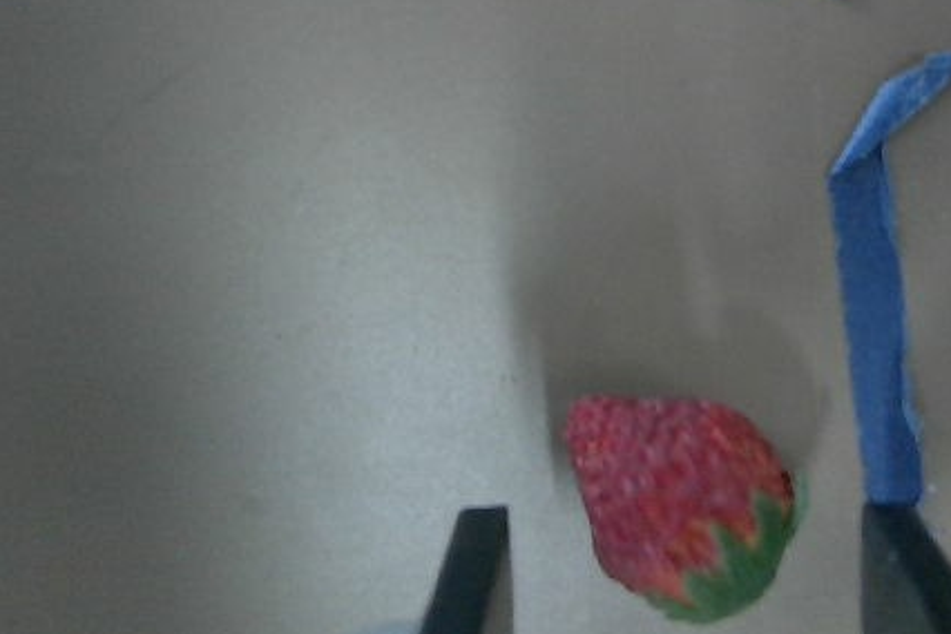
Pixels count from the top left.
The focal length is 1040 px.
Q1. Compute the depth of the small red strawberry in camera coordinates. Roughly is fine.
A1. 15 centimetres.

